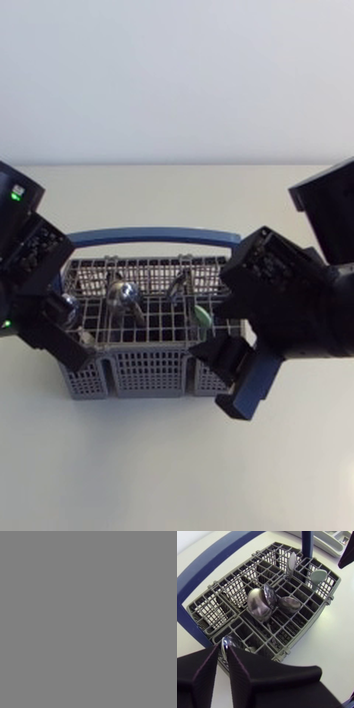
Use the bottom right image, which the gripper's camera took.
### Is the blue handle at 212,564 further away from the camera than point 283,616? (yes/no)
no

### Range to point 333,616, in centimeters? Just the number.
28.6

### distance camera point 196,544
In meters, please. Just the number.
0.476

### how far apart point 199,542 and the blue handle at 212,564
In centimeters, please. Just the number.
58.8

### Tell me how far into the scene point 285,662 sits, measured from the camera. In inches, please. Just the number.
9.8

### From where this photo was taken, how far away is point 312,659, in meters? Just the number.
0.248

